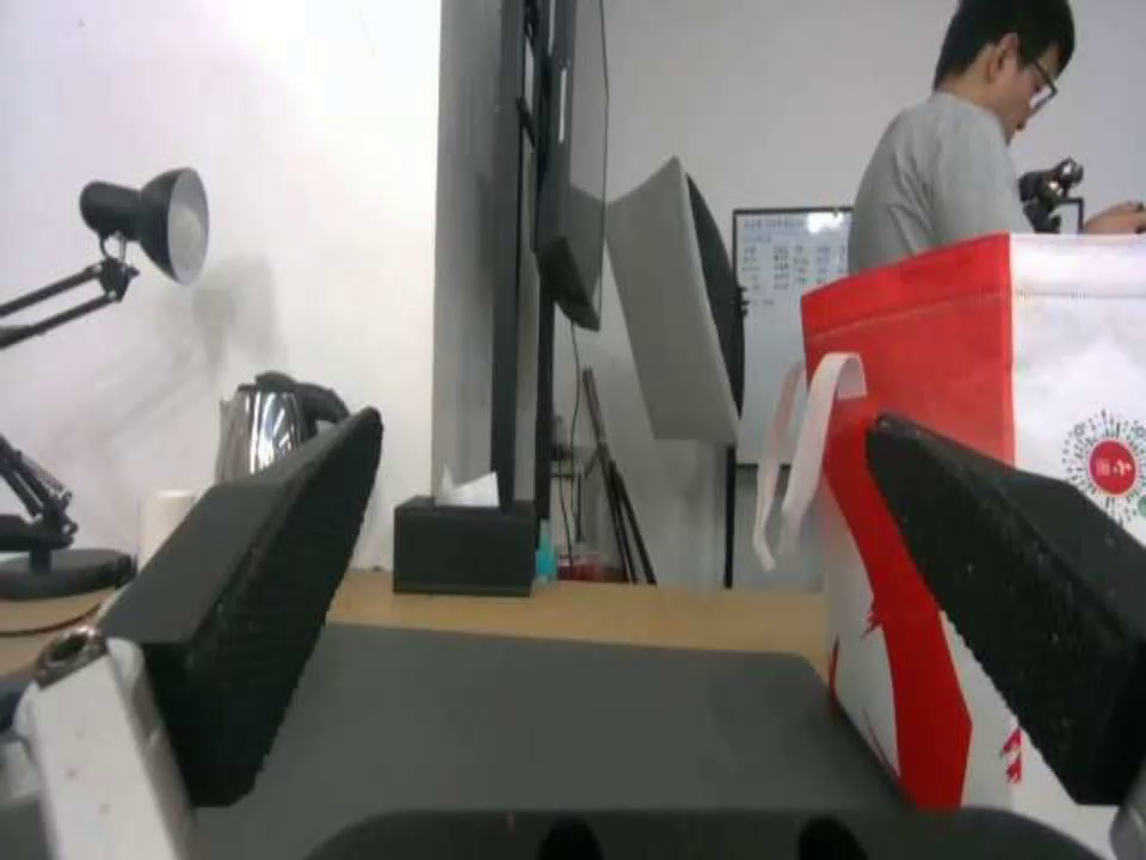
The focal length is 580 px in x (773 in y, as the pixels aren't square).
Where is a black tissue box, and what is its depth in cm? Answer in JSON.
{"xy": [451, 551], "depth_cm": 84.8}
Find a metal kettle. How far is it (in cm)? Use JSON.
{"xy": [272, 413], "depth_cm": 85.6}
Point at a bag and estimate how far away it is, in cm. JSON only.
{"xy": [1004, 342], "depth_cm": 31.7}
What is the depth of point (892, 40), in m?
3.056
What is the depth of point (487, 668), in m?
0.612
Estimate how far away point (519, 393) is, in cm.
155.8
